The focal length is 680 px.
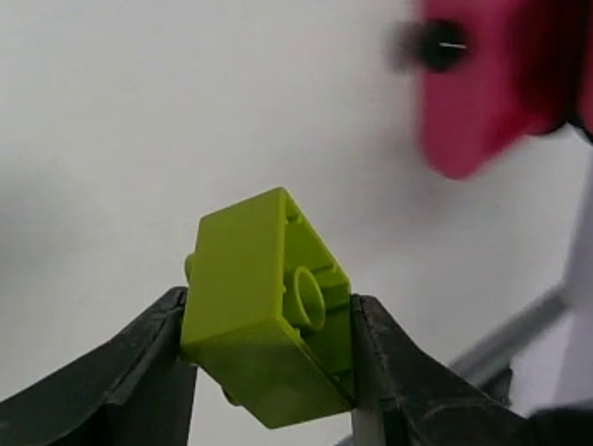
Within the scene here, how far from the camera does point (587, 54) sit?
45.1cm

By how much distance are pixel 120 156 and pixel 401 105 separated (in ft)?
0.621

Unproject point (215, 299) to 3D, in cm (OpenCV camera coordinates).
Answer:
(-1.5, 1.4, 12.6)

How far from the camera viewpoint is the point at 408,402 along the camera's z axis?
0.084 metres

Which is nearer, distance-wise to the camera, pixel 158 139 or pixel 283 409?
pixel 283 409

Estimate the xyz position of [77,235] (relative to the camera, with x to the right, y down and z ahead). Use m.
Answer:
(-0.083, 0.005, 0.255)

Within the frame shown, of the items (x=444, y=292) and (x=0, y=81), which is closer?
(x=0, y=81)

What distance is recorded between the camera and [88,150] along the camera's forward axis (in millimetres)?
246

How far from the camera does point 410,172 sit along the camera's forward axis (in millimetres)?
421

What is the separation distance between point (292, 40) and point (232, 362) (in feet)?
0.695

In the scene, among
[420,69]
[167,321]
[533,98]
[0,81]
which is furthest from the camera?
[533,98]

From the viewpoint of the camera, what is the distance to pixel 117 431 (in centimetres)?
8.1

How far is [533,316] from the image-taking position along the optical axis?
71.1cm

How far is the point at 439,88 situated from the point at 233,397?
310 mm

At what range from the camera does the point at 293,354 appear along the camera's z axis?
124mm

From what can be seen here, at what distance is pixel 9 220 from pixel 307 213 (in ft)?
0.538

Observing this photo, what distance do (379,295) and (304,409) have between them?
0.308m

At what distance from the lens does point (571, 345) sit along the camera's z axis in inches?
33.94

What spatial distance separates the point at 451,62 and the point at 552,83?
0.129m

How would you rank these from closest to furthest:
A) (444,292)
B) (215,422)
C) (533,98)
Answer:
(215,422)
(533,98)
(444,292)

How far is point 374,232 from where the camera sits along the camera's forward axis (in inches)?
16.22

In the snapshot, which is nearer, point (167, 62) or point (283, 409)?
point (283, 409)

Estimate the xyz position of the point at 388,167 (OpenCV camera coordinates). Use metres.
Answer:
(0.055, -0.033, 0.400)
